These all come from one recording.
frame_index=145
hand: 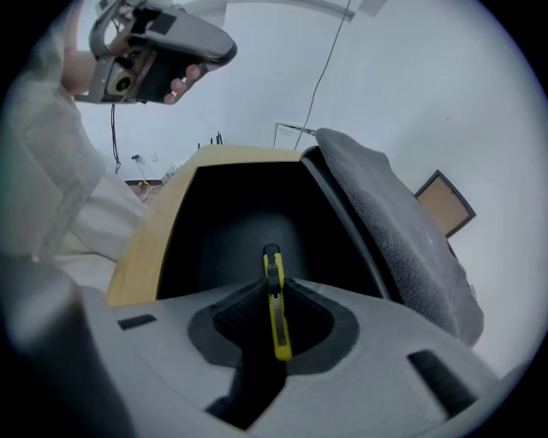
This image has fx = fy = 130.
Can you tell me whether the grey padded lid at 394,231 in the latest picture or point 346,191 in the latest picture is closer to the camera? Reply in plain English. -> Between the grey padded lid at 394,231 in the latest picture and point 346,191 in the latest picture, the one more in the foreground is the grey padded lid at 394,231 in the latest picture.
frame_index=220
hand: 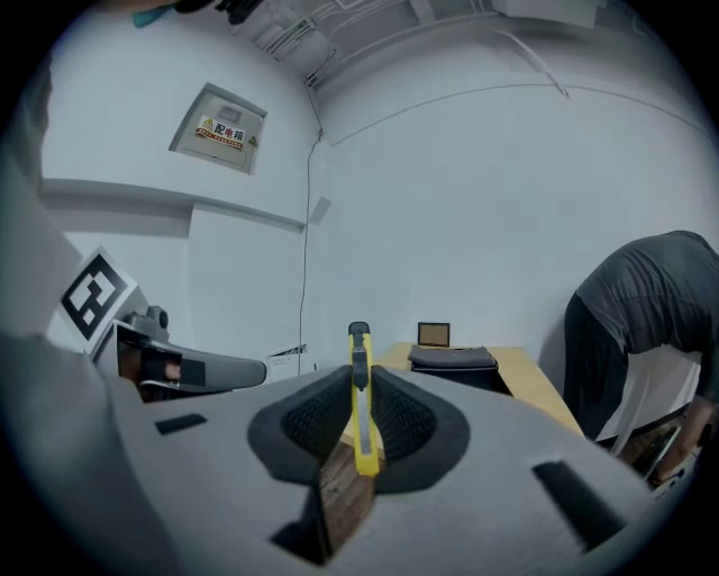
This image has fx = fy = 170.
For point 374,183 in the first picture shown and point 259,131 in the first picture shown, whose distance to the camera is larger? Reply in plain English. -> Comparing point 374,183 in the first picture shown with point 259,131 in the first picture shown, the object at greater depth is point 259,131 in the first picture shown.
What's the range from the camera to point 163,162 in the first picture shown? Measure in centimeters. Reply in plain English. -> The distance from the camera to point 163,162 in the first picture shown is 94.8 centimetres.
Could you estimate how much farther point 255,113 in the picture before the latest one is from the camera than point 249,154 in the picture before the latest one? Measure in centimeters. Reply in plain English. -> From the camera, point 255,113 in the picture before the latest one is more distant than point 249,154 in the picture before the latest one by 42.4 centimetres.
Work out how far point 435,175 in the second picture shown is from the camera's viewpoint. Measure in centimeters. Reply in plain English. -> In camera coordinates, point 435,175 in the second picture shown has a depth of 72.5 centimetres.
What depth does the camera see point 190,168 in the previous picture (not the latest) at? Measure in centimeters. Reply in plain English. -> The depth at point 190,168 in the previous picture (not the latest) is 21.0 centimetres.
